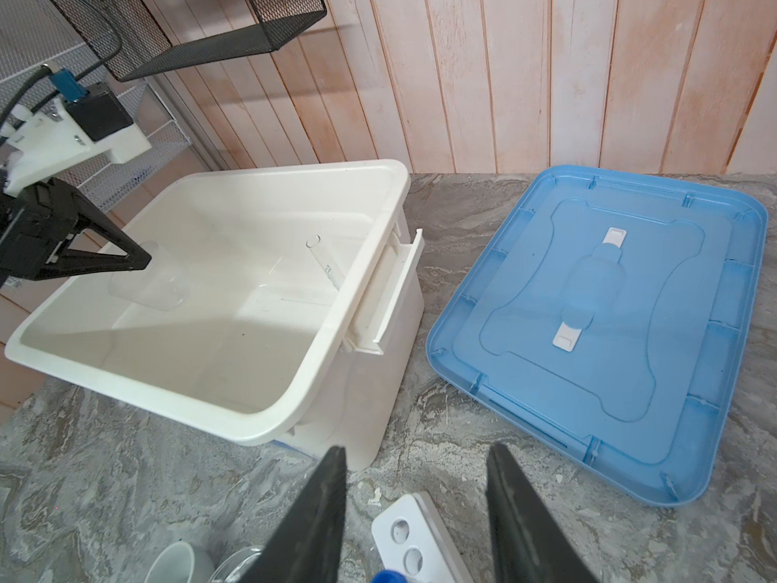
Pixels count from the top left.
Do we move right or left to line up with the blue plug at <66, 86>?
[A] left
[B] right
-> [A] left
Is the gripper going to be short of the blue plug at <66, 86> even after moving 30cm in the direction it points?
[A] No
[B] Yes
-> [A] No
